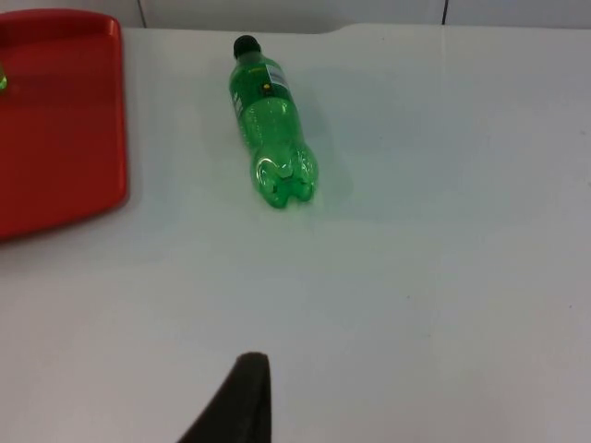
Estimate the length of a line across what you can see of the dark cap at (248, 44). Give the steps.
Actual span ≈ 2.7 cm
Edges: (234, 48), (257, 42)
Span in the image = sqrt((257 - 234)^2 + (48 - 42)^2) = 24 px
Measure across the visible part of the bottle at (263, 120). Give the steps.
Actual span ≈ 5.8 cm
Edges: (239, 127), (296, 113)
Span in the image = sqrt((296 - 239)^2 + (127 - 113)^2) = 59 px
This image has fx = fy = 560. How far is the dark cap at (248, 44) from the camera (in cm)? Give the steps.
Depth = focal length * actual span / span in the image = 560 * 2.7 / 24 = 63.0 cm
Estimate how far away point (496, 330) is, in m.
0.428
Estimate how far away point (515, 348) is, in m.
0.417
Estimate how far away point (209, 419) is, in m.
0.089
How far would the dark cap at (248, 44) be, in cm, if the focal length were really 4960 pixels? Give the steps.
Depth = focal length * actual span / span in the image = 4960 * 2.7 / 24 = 558.0 cm
